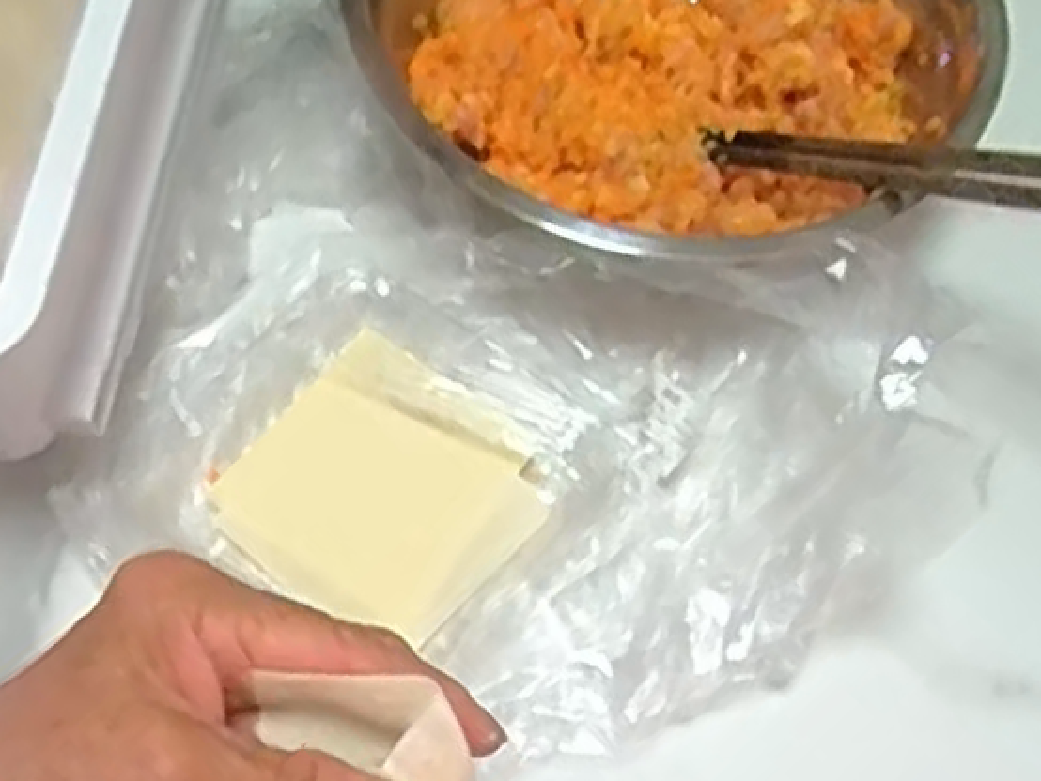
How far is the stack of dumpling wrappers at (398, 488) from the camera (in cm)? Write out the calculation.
Endpoints: (468, 392), (277, 592)
Physical span ≈ 9.4 cm
Apparent span = √((468 - 277)² + (592 - 392)²) = 277 px
Focal length ≈ 1240 px
Depth = focal length · physical span / apparent span = 1240 · 9.4 / 277 = 42.1 cm
